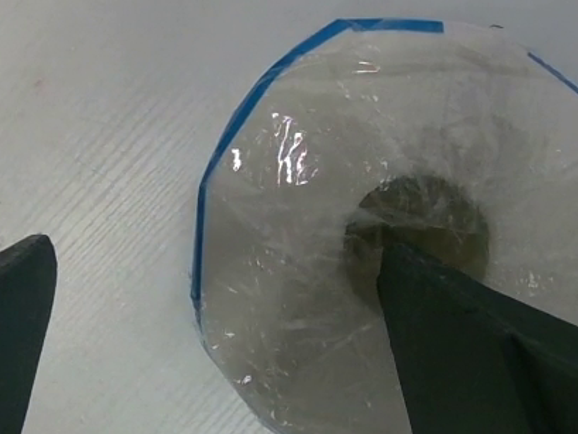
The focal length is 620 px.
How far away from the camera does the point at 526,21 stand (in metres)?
0.246

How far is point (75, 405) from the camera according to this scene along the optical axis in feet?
0.838

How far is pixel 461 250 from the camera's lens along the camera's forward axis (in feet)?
0.480

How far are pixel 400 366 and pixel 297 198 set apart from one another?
0.043 meters

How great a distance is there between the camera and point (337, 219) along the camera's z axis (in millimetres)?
144

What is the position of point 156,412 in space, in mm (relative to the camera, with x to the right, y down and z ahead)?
(-56, 81, 257)

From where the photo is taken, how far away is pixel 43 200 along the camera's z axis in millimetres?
245

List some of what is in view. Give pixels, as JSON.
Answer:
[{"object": "loose blue roll", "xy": [419, 246]}]

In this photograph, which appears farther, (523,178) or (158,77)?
(158,77)

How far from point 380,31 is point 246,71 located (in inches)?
4.43

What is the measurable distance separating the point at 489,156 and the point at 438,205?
0.053 feet

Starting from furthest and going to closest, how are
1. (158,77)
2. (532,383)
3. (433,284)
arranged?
(158,77)
(433,284)
(532,383)

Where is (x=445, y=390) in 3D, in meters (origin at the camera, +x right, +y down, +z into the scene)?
(0.027, 0.030, 0.112)

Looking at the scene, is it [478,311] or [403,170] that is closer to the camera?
[478,311]

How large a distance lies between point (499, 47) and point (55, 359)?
0.208m

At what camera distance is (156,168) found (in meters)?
0.246

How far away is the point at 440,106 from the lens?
0.141 m

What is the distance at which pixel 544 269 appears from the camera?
0.149 m
